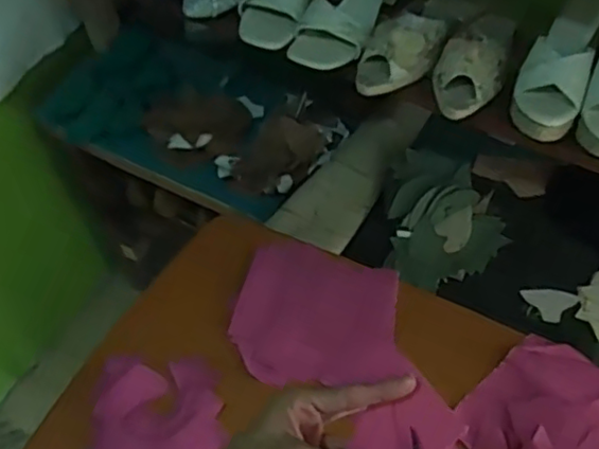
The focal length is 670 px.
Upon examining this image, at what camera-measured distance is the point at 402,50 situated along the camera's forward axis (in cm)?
89.4

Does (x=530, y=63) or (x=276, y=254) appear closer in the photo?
(x=530, y=63)

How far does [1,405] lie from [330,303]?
3.397 feet

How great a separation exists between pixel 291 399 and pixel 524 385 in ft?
1.545

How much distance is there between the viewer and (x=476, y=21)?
0.966 metres

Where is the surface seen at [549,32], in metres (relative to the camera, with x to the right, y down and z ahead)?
(0.321, -0.239, 0.892)

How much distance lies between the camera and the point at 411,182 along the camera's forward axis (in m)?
1.036

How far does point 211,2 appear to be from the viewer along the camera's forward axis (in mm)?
1016

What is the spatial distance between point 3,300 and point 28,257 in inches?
4.25

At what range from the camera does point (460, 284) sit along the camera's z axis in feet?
3.313

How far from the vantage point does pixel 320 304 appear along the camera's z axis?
907 millimetres

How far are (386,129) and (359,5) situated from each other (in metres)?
0.209

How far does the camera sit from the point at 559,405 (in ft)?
2.552

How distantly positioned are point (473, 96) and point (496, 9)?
227mm

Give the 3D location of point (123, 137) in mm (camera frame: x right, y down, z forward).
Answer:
(-302, -142, 1205)

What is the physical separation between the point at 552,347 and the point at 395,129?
447 millimetres

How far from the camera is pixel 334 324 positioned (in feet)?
2.914

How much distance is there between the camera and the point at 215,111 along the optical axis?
1.273 m

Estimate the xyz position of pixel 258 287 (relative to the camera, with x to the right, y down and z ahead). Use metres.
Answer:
(-0.056, 0.091, 0.922)
